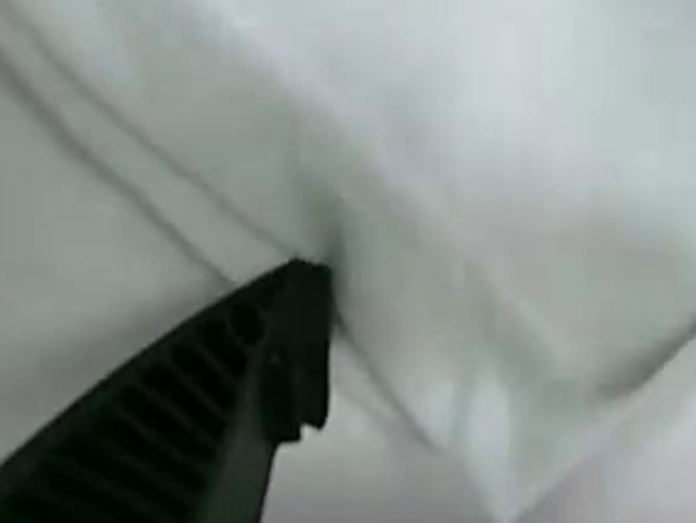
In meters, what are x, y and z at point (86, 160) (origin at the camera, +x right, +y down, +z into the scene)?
(-0.029, -0.011, 0.121)

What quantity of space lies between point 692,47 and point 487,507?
0.065m

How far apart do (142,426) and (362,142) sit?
0.036 meters

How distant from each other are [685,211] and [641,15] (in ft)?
0.073

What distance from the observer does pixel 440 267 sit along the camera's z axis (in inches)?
4.86

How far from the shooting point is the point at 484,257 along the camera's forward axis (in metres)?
0.123

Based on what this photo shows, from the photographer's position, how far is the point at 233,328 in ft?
0.388

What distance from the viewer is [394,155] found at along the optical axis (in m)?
0.117

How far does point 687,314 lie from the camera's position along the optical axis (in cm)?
12.3

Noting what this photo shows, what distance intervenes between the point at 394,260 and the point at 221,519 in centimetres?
3.5

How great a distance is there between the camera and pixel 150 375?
4.39 inches

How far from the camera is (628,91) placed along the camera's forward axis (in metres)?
0.115

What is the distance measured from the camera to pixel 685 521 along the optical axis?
14.5 centimetres

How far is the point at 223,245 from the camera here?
12.6 cm

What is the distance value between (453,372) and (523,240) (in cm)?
1.9

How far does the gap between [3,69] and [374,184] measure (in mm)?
41

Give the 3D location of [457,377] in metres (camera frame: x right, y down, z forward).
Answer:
(0.013, 0.013, 0.131)

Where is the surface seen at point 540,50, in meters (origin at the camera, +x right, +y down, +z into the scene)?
(0.020, -0.022, 0.113)
